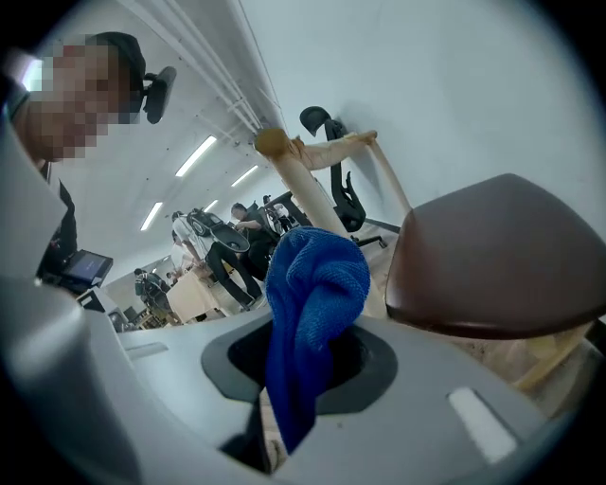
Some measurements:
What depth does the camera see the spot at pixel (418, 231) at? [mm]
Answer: Around 267 mm.
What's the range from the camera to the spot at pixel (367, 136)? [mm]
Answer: Around 318 mm.
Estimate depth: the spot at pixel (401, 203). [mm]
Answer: Around 362 mm.
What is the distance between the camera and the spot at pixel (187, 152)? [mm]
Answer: Around 2545 mm.
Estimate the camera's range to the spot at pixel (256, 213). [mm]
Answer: Around 2061 mm.
